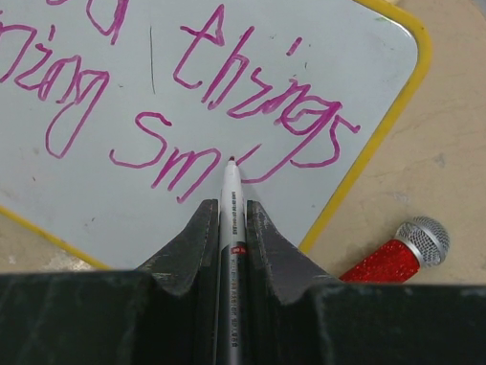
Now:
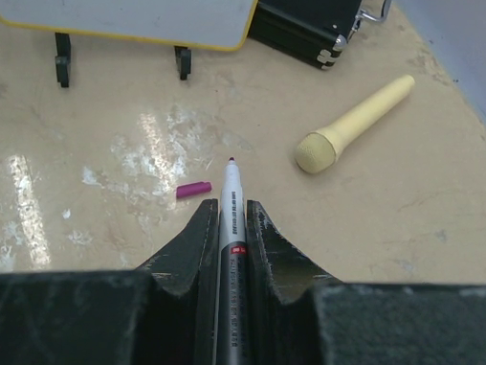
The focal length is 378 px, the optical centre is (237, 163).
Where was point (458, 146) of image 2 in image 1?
[460, 54]
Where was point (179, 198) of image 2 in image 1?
hidden
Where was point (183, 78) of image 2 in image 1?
hidden
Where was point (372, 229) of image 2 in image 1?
hidden
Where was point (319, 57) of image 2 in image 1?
out of view
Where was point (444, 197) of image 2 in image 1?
[443, 117]
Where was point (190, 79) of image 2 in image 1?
hidden
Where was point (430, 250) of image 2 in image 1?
[426, 178]
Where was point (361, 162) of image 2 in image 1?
hidden
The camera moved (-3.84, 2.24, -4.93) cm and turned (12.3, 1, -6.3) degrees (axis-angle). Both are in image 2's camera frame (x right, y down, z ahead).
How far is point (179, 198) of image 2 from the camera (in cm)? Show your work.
In image 1: hidden, so can't triangulate
Depth by eye ≈ 43.4 cm
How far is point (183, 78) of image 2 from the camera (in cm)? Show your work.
In image 1: hidden, so can't triangulate
Depth by eye ≈ 50.1 cm
